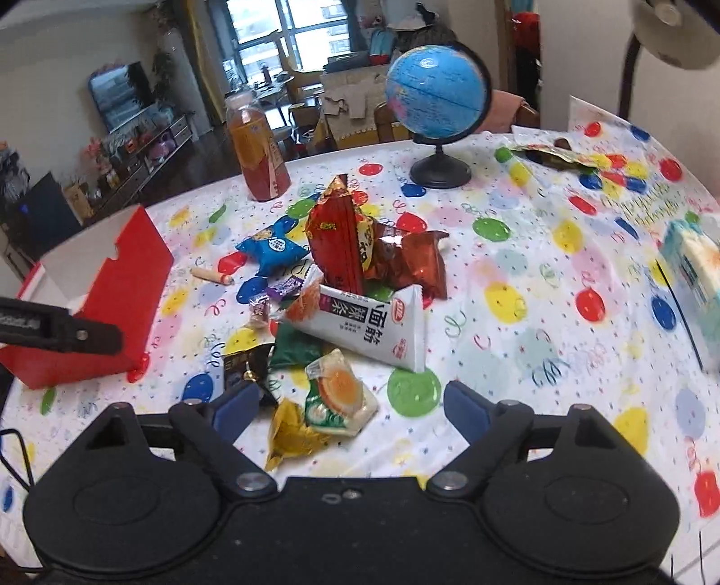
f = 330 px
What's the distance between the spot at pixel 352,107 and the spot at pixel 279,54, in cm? roughly 311 centimeters
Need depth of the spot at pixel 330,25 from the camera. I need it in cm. roughly 340 centimeters
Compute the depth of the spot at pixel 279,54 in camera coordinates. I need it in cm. roughly 352 centimeters
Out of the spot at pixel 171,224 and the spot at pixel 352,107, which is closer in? the spot at pixel 171,224
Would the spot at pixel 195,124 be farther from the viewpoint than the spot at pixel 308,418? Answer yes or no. yes
